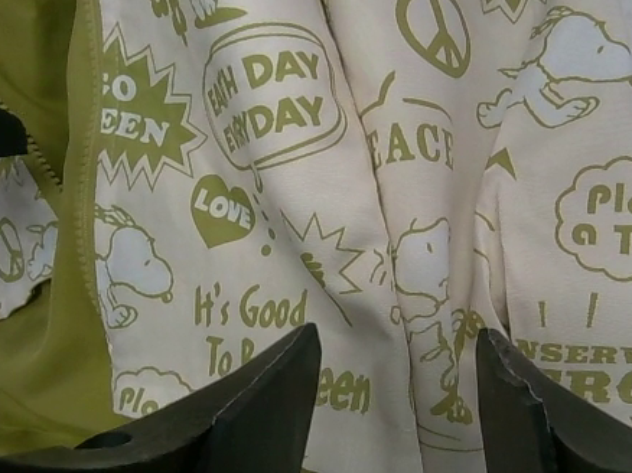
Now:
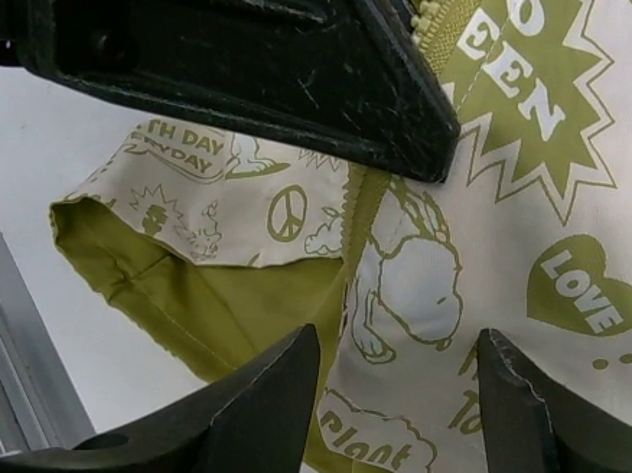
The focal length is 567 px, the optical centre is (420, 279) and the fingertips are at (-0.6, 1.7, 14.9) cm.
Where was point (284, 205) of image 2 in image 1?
[3, 243]
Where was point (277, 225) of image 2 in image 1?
[5, 266]
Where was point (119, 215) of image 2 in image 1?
out of view
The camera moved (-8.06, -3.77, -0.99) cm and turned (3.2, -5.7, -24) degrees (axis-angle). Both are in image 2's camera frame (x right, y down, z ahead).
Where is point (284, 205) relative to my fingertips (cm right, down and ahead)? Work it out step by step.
Match in image 1: (3, 243)
Lens distortion: small
Without the rotation = (3, 243) rotated by (-3.2, 5.7, 24) degrees = (126, 131)
Shift in x = 126 − 284 = -158 px
Pixels from centre = 126 − 420 = -294 px
Depth = (focal length × move right − pixels from centre × move ahead) ÷ shift = (567 × (-8.06) − (-294) × (-0.99)) ÷ (-158) = (-4570.02 − 291.06) ÷ (-158) = -4861.08 ÷ (-158) = 30.8 cm
Right of the camera = (x − centre x) × depth ÷ focal length = (284 − 420) × 30.8 ÷ 567 = -7.4 cm
Down from the camera = (y − centre y) × depth ÷ focal length = (205 − 279) × 30.8 ÷ 567 = -4.0 cm
From the fingertips = (right, down, depth) − fingertips = (-7.4, -4.0, 30.8) − (-0.6, 1.7, 14.9) = (-6.8, -5.7, 15.9) cm
Between the fingers? no
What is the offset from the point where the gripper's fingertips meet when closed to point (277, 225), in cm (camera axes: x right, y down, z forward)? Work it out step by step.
Match in image 1: (5, 266)
Lens distortion: small
Without the rotation = (5, 266) rotated by (-3.2, 5.7, 24) degrees = (118, 152)
Shift in x = 118 − 277 = -159 px
Pixels from centre = 118 − 420 = -302 px
Depth = (focal length × move right − pixels from centre × move ahead) ÷ shift = (567 × (-8.06) − (-302) × (-0.99)) ÷ (-159) = (-4570.02 − 298.98) ÷ (-159) = -4869 ÷ (-159) = 30.6 cm
Right of the camera = (x − centre x) × depth ÷ focal length = (277 − 420) × 30.6 ÷ 567 = -7.7 cm
Down from the camera = (y − centre y) × depth ÷ focal length = (225 − 279) × 30.6 ÷ 567 = -2.9 cm
From the fingertips = (right, down, depth) − fingertips = (-7.7, -2.9, 30.6) − (-0.6, 1.7, 14.9) = (-7.1, -4.6, 15.7) cm
Between the fingers? no
